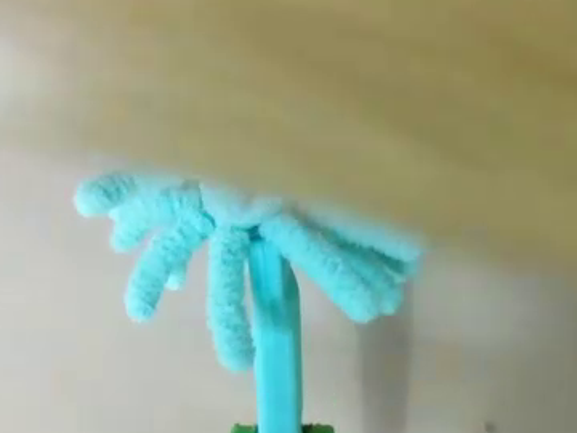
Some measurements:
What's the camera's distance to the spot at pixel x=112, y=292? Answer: 23.6 cm.
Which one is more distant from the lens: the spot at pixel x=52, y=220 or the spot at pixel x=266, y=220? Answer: The spot at pixel x=52, y=220.
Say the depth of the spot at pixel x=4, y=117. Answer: 23.2 cm.
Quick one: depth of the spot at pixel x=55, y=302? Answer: 25.2 cm.
